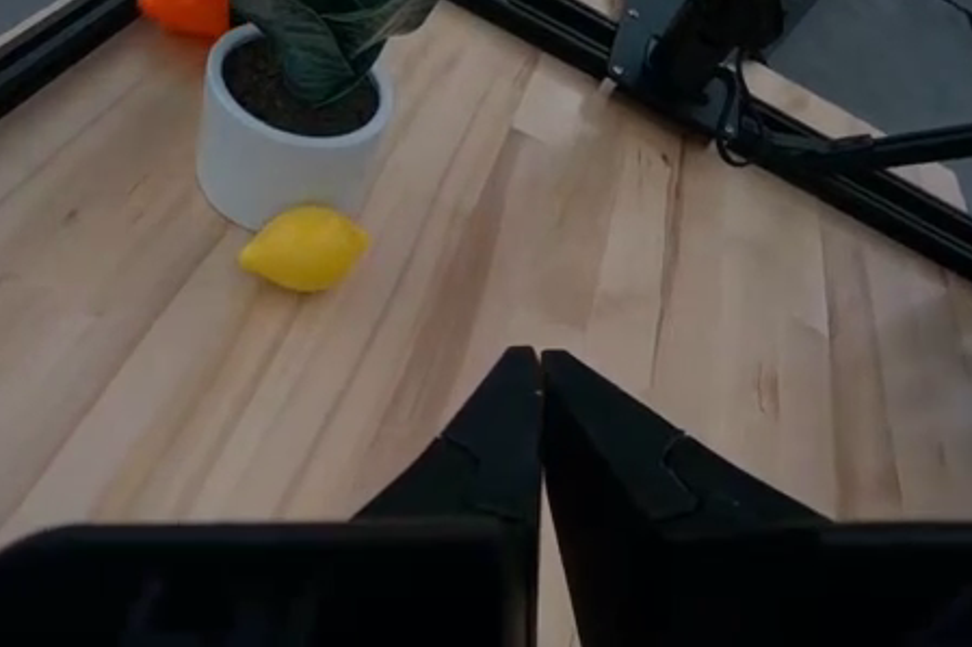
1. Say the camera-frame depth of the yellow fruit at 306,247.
Approximately 34.8 centimeters.
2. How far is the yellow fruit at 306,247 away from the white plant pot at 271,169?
Approximately 4.2 centimeters.
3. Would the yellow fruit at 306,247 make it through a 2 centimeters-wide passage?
No.
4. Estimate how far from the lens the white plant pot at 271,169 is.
Approximately 34.6 centimeters.
